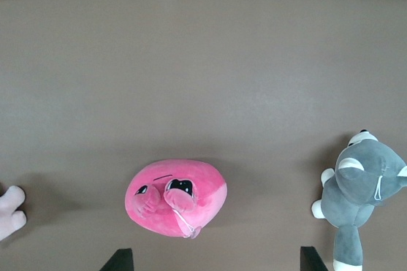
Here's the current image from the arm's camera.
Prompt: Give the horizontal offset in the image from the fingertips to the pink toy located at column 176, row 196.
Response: left: 7.7 cm

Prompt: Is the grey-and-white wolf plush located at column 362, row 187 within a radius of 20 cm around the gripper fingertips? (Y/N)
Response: N

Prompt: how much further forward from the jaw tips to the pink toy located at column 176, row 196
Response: 26.5 cm

